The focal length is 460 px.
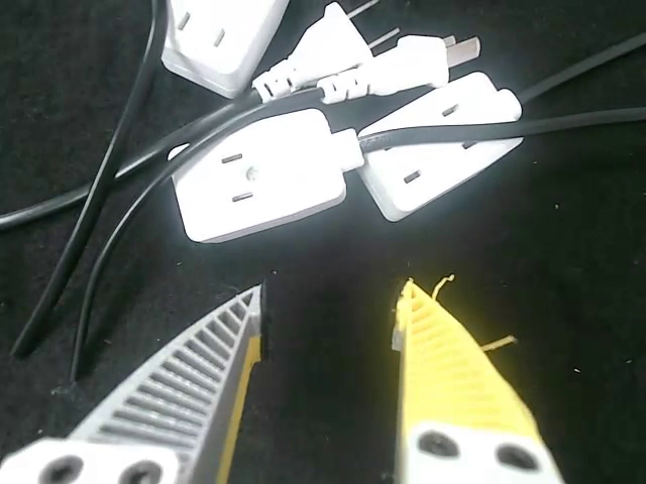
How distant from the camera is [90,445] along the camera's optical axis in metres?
0.073

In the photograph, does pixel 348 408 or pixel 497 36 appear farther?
pixel 497 36

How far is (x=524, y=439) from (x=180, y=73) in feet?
0.476

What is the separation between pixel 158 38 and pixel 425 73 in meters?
0.082

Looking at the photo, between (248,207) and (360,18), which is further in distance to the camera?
(360,18)

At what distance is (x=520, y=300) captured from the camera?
160 mm

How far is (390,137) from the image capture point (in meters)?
0.138

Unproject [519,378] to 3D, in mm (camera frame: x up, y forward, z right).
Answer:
(-49, 156, 70)

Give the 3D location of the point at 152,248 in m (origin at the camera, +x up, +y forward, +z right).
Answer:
(-0.005, 0.158, -0.054)

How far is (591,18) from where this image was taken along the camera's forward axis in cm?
17.6

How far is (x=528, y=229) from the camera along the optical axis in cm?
16.3

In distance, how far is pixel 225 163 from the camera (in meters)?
0.140

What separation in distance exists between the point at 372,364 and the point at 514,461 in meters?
0.083

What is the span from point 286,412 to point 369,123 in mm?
99

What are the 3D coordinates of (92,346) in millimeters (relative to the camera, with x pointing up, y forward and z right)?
(-37, 153, -73)

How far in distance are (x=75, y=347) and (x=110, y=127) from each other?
0.076m

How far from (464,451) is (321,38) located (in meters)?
0.128

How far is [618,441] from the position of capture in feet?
0.506

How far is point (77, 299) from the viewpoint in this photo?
15.5 cm

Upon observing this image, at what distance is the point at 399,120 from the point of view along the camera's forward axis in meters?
0.141
